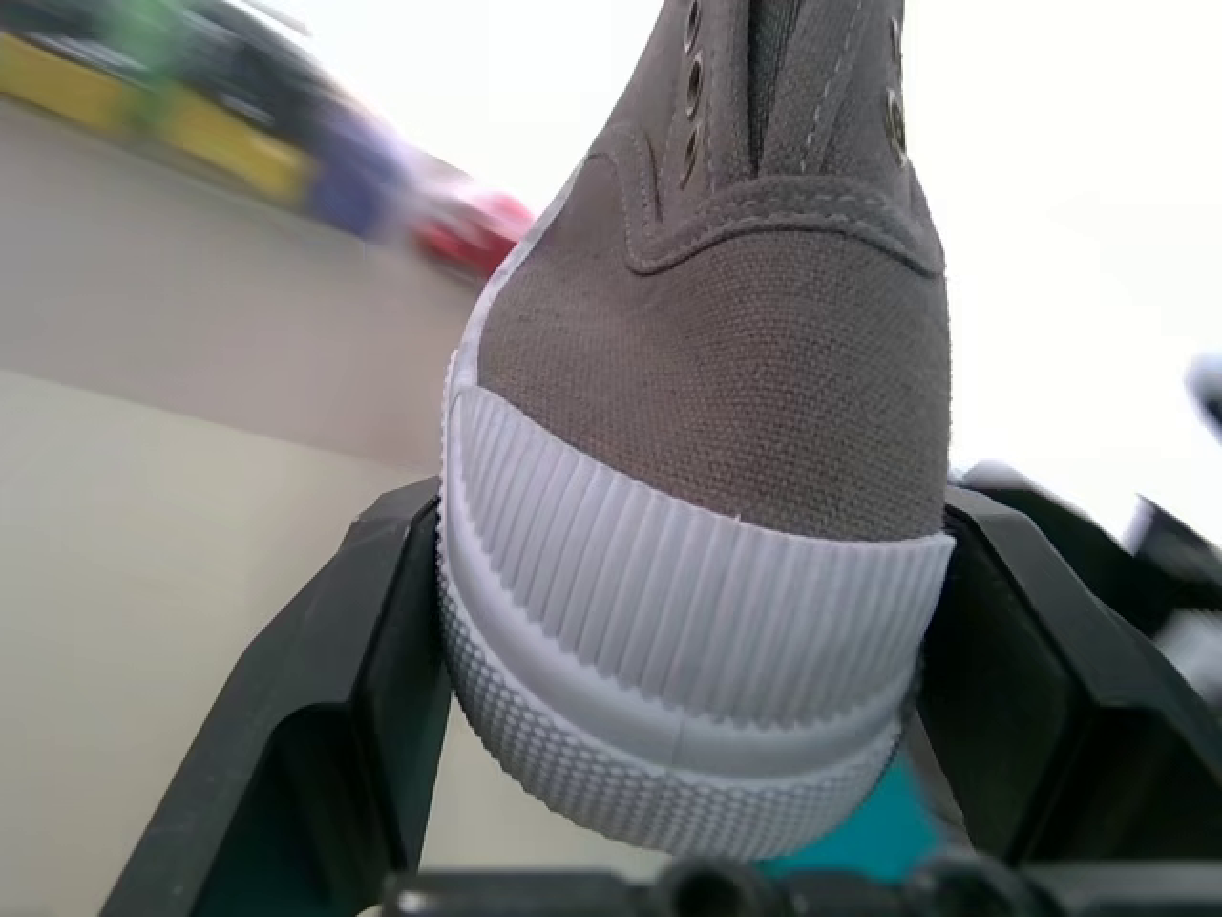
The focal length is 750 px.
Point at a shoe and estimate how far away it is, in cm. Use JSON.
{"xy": [697, 411], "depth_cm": 6.7}
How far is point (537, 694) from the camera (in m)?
0.07
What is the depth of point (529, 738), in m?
0.07
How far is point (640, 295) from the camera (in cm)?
7.6
